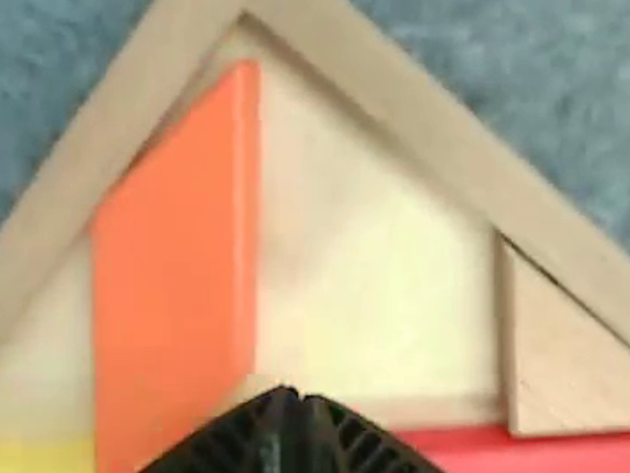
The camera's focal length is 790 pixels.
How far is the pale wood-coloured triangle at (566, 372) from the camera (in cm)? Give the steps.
Real size ≈ 2.4 cm
Opposite edges: (513, 435), (606, 327)
Size in pixels = √((606 − 513)² + (435 − 327)²) = 143 px
Distance = focal length × real size ÷ size in pixels = 790 × 2.4 ÷ 143 = 13.3 cm
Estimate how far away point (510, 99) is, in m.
0.12
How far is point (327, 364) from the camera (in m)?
0.14
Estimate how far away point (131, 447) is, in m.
0.14
